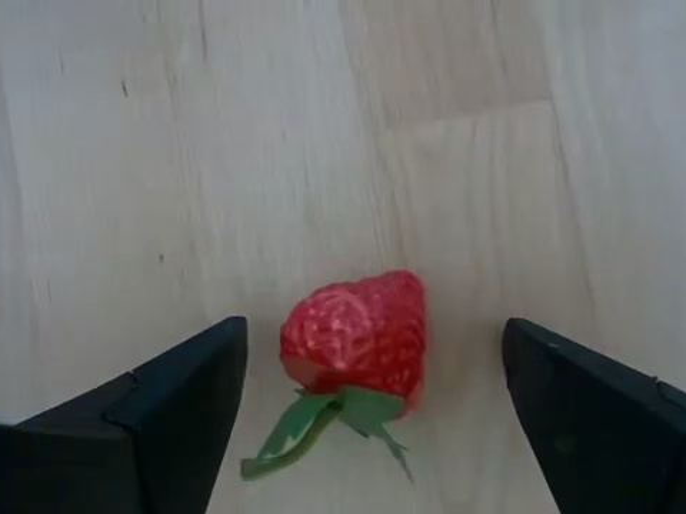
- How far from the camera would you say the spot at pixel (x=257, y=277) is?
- About 11.6 cm from the camera.
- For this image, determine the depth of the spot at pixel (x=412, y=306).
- Roughly 10.0 cm from the viewpoint.
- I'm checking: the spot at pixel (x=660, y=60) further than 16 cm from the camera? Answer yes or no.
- No.
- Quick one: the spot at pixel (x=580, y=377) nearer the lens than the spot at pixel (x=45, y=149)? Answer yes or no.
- Yes.
